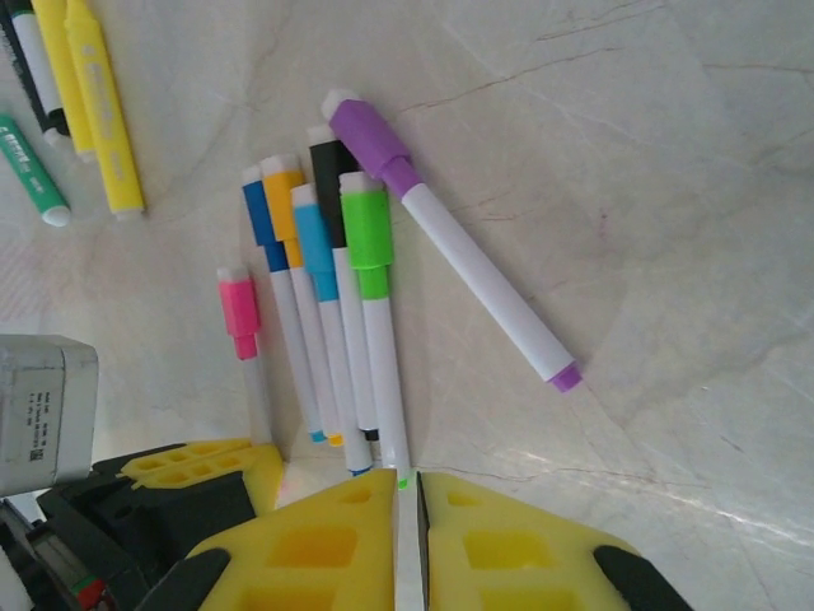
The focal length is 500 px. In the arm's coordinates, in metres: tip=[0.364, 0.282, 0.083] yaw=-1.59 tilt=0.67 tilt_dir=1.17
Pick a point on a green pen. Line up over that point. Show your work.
Green pen: at (48, 203)
Where the gripper would land: (547, 383)
Gap right in the image ≈ -0.325 m
Gap up in the image ≈ 0.054 m
Image right, in the arm's axes = (cos(yaw), sin(yaw)) = (cos(-1.59), sin(-1.59)) = (-0.019, -1.000)
Image up, in the arm's axes = (-sin(yaw), cos(yaw)) = (1.000, -0.019)
Move = gap right × image right + gap up × image up = -0.325 × (-0.019, -1.000) + 0.054 × (1.000, -0.019) = (0.060, 0.324) m
Goal = tip + move = (0.364, 0.282) + (0.060, 0.324) = (0.424, 0.606) m
Length of the move = √(0.060² + 0.324²) = 0.330 m
Lined up before moving (within 0.02 m)? 0.330 ≥ 0.02, so no
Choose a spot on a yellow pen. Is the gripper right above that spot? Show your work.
Yellow pen: at (92, 64)
Where the gripper would land: (547, 383)
Gap right in the image ≈ -0.231 m
Gap up in the image ≈ 0.121 m
Image right, in the arm's axes = (cos(yaw), sin(yaw)) = (cos(-1.59), sin(-1.59)) = (-0.019, -1.000)
Image up, in the arm's axes = (-sin(yaw), cos(yaw)) = (1.000, -0.019)
Move = gap right × image right + gap up × image up = -0.231 × (-0.019, -1.000) + 0.121 × (1.000, -0.019) = (0.125, 0.229) m
Goal = tip + move = (0.364, 0.282) + (0.125, 0.229) = (0.489, 0.511) m
Length of the move = √(0.125² + 0.229²) = 0.261 m
Lined up (within 0.02 m)? 0.261 ≥ 0.02, so no
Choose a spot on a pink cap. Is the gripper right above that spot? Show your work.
Pink cap: at (235, 287)
Where the gripper would land: (547, 383)
Gap right in the image ≈ -0.131 m
Gap up in the image ≈ 0.017 m
Image right, in the arm's axes = (cos(yaw), sin(yaw)) = (cos(-1.59), sin(-1.59)) = (-0.019, -1.000)
Image up, in the arm's axes = (-sin(yaw), cos(yaw)) = (1.000, -0.019)
Move = gap right × image right + gap up × image up = -0.131 × (-0.019, -1.000) + 0.017 × (1.000, -0.019) = (0.019, 0.131) m
Goal = tip + move = (0.364, 0.282) + (0.019, 0.131) = (0.383, 0.413) m
Length of the move = √(0.019² + 0.131²) = 0.132 m
Lined up (within 0.02 m)? 0.132 ≥ 0.02, so no
